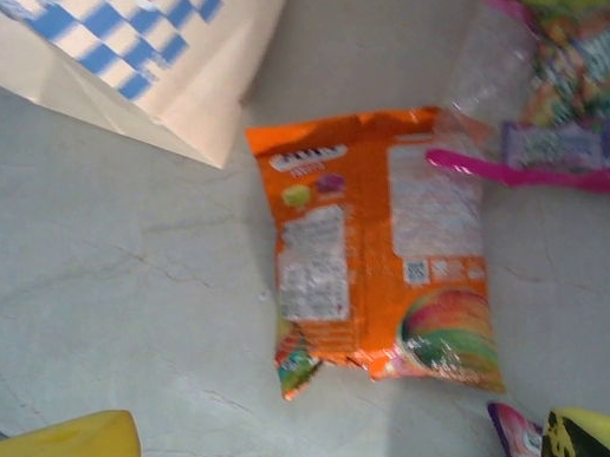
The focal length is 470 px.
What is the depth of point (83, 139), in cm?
32.1
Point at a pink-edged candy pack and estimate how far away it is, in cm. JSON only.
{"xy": [597, 116], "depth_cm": 22.6}
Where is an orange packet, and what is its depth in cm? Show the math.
Pixel: (372, 269)
Endpoints: (361, 113), (386, 377)
Span in pixels = √((386 - 361)² + (377 - 113)²) = 265 px
Real span ≈ 14.4 cm
Distance = focal length × real span / span in pixels = 470 × 14.4 / 265 = 25.5 cm
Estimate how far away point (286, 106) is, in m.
0.294
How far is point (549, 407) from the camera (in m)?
0.253
